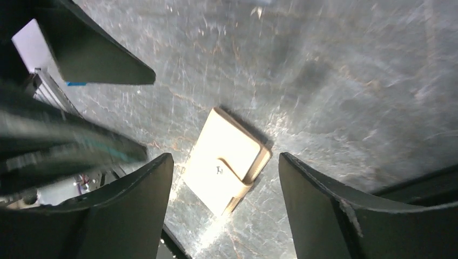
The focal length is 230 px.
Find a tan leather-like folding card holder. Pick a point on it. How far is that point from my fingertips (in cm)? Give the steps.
Where the fingertips would meet: pixel (226, 157), depth ≈ 14.9 cm
Tan leather-like folding card holder: pixel (229, 155), depth ≈ 24.2 cm
Ahead = object depth − fingertip depth = 24.2 − 14.9 = 9.3 cm
Right of the fingertips ≈ 0.3 cm
Down from the fingertips ≈ 0.9 cm
Straight-line distance = √(ahead² + right² + down²) = √(9.3² + 0.3² + 0.9²) = 9.3 cm
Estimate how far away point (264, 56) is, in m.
0.218
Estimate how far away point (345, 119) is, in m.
0.185
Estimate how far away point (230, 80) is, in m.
0.247
